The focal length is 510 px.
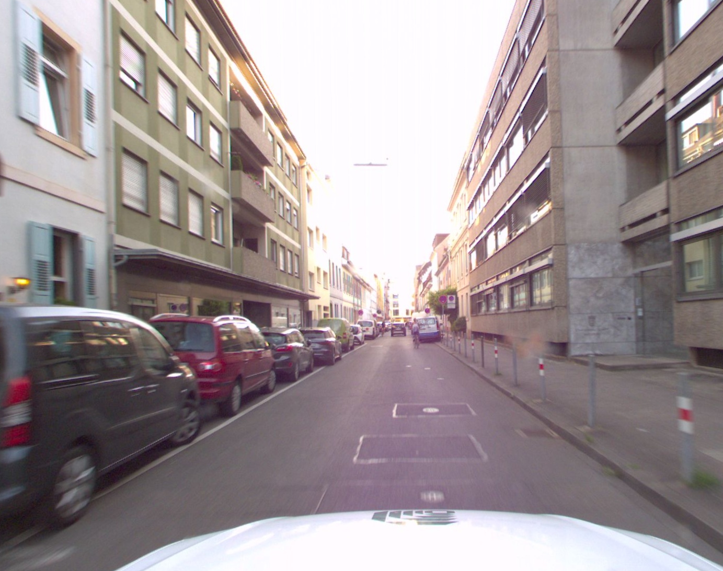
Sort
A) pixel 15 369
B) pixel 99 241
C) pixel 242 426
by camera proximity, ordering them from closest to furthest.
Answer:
pixel 15 369 < pixel 242 426 < pixel 99 241

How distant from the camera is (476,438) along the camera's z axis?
658 cm

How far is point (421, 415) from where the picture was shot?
834 cm

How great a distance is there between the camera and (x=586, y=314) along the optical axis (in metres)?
15.2

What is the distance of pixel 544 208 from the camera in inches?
675

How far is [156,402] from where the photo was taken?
19.2 ft

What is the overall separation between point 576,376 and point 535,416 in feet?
14.6

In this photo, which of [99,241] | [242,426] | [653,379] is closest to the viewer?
[242,426]

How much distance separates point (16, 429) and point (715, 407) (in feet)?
27.4

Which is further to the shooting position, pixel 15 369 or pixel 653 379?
pixel 653 379

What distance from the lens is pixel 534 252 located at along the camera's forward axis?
18.2 meters

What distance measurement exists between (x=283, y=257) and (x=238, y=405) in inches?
808

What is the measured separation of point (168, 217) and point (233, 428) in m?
9.40

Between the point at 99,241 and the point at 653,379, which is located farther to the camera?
the point at 99,241

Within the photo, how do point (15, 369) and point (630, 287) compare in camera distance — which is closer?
point (15, 369)

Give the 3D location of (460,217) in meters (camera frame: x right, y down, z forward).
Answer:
(8.59, -5.68, 42.73)

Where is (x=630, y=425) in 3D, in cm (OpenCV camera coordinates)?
(358, 183, 631)

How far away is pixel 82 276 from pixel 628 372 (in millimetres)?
12566

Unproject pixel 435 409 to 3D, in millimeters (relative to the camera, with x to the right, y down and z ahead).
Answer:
(1354, 2180, 8835)

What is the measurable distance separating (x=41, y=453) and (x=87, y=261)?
27.6 feet

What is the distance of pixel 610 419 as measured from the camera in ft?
22.1

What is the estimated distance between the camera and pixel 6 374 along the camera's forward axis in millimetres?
3892

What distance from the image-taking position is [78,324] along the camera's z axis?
4496 mm
